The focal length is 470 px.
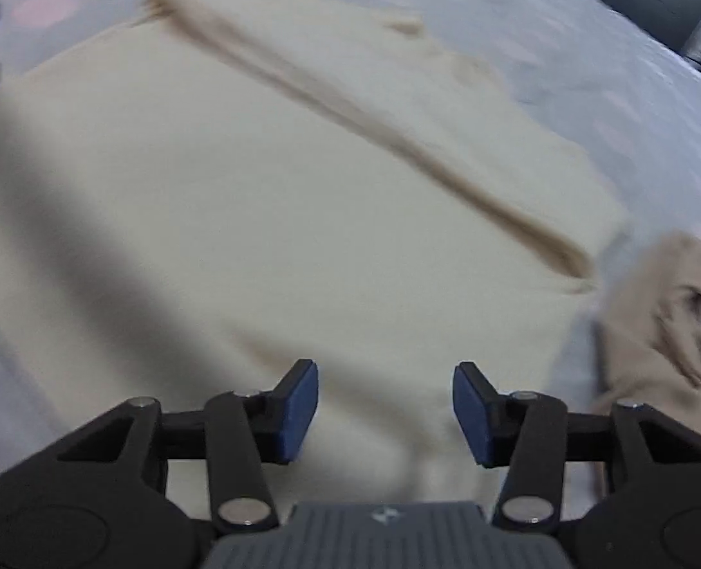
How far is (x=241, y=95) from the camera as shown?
12.46 inches

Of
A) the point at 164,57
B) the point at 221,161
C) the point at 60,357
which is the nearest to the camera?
the point at 60,357

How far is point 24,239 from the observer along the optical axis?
0.20m

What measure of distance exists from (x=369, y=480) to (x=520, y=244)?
0.20 metres

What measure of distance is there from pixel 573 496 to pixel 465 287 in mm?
134

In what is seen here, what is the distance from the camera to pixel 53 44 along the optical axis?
0.30 metres

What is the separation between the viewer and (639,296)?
320 mm

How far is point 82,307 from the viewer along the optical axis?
19.3 centimetres

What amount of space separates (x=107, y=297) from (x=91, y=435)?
0.13 meters

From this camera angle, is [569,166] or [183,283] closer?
[183,283]

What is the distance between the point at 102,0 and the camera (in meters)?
0.36

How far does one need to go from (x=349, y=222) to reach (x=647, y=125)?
22.53 inches

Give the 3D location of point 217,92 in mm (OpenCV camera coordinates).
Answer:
(-95, -133, 311)

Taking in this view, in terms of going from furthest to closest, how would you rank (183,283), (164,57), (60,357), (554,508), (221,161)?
(164,57)
(221,161)
(183,283)
(60,357)
(554,508)

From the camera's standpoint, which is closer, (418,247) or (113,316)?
(113,316)

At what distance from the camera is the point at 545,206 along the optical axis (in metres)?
0.32

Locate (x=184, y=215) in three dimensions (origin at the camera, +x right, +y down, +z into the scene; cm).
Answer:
(-8.8, -3.6, 24.3)

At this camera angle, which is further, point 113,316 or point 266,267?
point 266,267

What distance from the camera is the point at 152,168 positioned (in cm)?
25.3

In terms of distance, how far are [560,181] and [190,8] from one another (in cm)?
34.2

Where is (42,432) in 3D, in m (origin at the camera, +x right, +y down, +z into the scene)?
(-0.127, 0.062, 0.162)

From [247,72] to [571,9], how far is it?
0.95 meters

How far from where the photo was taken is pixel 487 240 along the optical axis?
307mm
